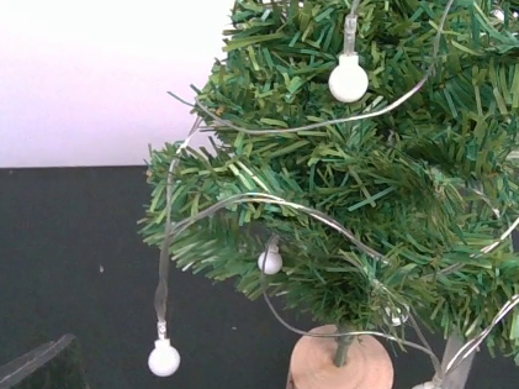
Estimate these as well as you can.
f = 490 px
Q1. Pulling the white bulb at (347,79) toward the side edge of the photo it's farthest from: left or right?
A: left B: right
A1. A

Q2. In a 1x2 grid whose cells are indexed by increasing x, which cell contains the white bulb, column 0 or column 1?
A: column 1 B: column 0
A2. A

